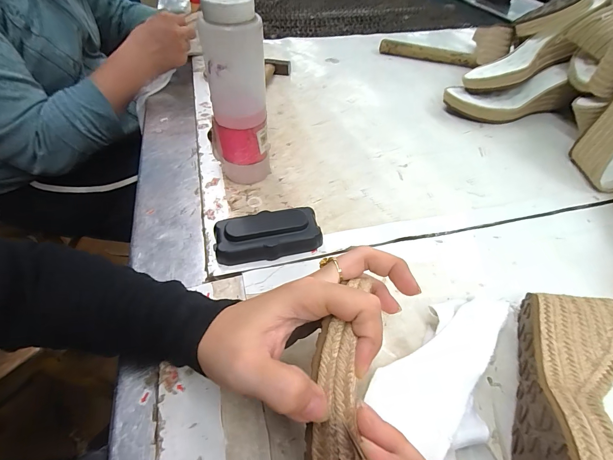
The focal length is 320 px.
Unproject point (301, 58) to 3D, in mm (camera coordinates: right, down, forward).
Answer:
(-11, -367, 687)

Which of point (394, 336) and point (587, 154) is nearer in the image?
point (394, 336)

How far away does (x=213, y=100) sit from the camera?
1.063 feet

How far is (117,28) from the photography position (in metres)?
0.703

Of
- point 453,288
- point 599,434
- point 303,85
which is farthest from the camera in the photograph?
point 303,85

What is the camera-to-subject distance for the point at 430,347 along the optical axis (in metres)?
0.244

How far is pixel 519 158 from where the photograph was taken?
1.487ft

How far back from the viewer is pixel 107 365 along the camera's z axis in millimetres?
640

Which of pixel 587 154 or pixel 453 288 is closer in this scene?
pixel 453 288

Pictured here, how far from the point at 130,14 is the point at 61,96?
305mm

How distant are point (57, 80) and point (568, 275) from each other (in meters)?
0.775

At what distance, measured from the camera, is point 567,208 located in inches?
15.41

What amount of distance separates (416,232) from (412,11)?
1.113 meters

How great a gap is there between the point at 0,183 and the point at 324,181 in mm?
588

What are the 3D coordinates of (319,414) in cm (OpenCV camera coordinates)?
(0.6, 9.1, 15.8)

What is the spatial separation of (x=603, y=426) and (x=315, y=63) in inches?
27.09

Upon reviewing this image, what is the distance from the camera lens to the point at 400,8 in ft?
3.662

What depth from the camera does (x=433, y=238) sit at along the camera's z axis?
0.351m

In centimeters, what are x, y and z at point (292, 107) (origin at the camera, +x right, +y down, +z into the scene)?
(-2.4, -20.1, 53.0)

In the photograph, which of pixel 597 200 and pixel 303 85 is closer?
pixel 597 200

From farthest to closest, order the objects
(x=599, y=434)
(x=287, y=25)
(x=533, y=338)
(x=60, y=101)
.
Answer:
(x=287, y=25), (x=60, y=101), (x=533, y=338), (x=599, y=434)

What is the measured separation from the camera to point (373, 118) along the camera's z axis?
0.518 meters

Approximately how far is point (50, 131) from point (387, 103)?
540 millimetres
